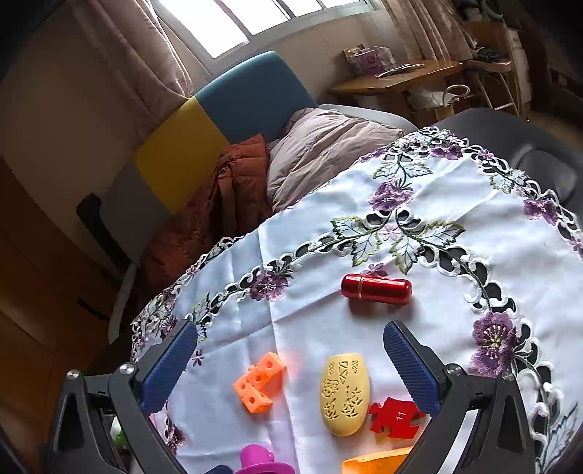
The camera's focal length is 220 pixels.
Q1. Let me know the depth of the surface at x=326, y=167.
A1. 448 millimeters.

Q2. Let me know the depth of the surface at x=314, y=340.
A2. 217 millimeters.

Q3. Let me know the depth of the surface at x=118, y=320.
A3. 682 millimeters.

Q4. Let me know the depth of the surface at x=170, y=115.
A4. 703 millimeters.

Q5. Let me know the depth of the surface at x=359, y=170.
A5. 346 millimeters.

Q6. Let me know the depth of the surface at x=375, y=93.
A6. 594 millimeters.

